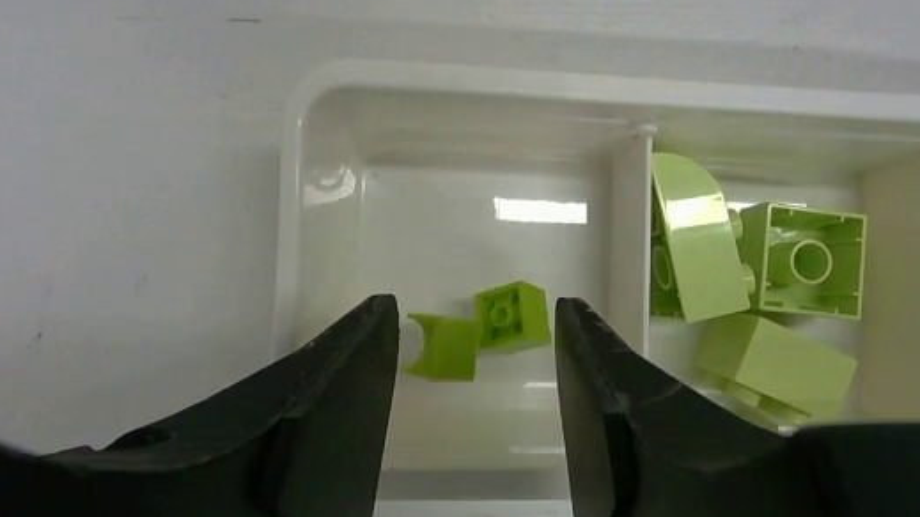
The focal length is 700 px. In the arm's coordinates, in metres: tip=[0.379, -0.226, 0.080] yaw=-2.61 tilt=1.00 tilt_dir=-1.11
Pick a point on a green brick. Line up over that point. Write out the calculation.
Green brick: pixel (511, 310)
Going straight down, the gripper lands at: (475, 312)
Offset right in the image: about 0.010 m
Offset up in the image: about 0.001 m
Image right, in the arm's axes = (cos(yaw), sin(yaw)) = (cos(-2.61), sin(-2.61)) = (-0.862, -0.507)
Image up, in the arm's axes = (-sin(yaw), cos(yaw)) = (0.507, -0.862)
Move = offset right * image right + offset up * image up = 0.010 * (-0.862, -0.507) + 0.001 * (0.507, -0.862) = (-0.008, -0.006) m
Goal = tip + move = (0.379, -0.226) + (-0.008, -0.006) = (0.371, -0.232) m
Length of the move = sqrt((-0.008)^2 + (-0.006)^2) = 0.010 m
Already lined up (within 0.02 m)? 0.010 < 0.02, so yes
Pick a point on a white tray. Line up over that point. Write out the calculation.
White tray: pixel (440, 183)
Going straight down, the gripper lands at: (475, 312)
Offset right in the image: about -0.010 m
Offset up in the image: about 0.041 m
Image right, in the arm's axes = (cos(yaw), sin(yaw)) = (cos(-2.61), sin(-2.61)) = (-0.862, -0.507)
Image up, in the arm's axes = (-sin(yaw), cos(yaw)) = (0.507, -0.862)
Move = offset right * image right + offset up * image up = -0.010 * (-0.862, -0.507) + 0.041 * (0.507, -0.862) = (0.029, -0.030) m
Goal = tip + move = (0.379, -0.226) + (0.029, -0.030) = (0.408, -0.256) m
Length of the move = sqrt(0.029^2 + (-0.030)^2) = 0.042 m
Already lined up (within 0.02 m)? 0.042 >= 0.02, so no
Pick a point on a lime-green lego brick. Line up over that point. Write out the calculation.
Lime-green lego brick: pixel (802, 254)
Going straight down, the gripper lands at: (475, 312)
Offset right in the image: about 0.096 m
Offset up in the image: about 0.017 m
Image right, in the arm's axes = (cos(yaw), sin(yaw)) = (cos(-2.61), sin(-2.61)) = (-0.862, -0.507)
Image up, in the arm's axes = (-sin(yaw), cos(yaw)) = (0.507, -0.862)
Move = offset right * image right + offset up * image up = 0.096 * (-0.862, -0.507) + 0.017 * (0.507, -0.862) = (-0.074, -0.063) m
Goal = tip + move = (0.379, -0.226) + (-0.074, -0.063) = (0.305, -0.289) m
Length of the move = sqrt((-0.074)^2 + (-0.063)^2) = 0.097 m
Already lined up (within 0.02 m)? 0.097 >= 0.02, so no
